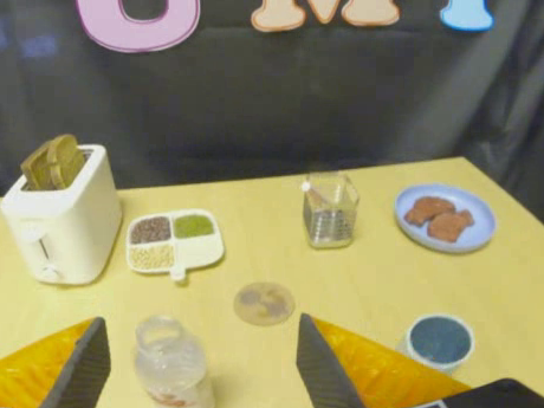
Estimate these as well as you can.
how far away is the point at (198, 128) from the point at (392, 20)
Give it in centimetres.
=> 52.9 cm
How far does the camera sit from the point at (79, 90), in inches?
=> 28.8 in
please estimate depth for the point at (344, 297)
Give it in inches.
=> 20.9 in
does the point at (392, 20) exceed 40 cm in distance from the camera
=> yes
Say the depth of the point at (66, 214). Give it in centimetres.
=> 44.9 cm
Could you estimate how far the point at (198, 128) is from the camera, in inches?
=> 33.0 in
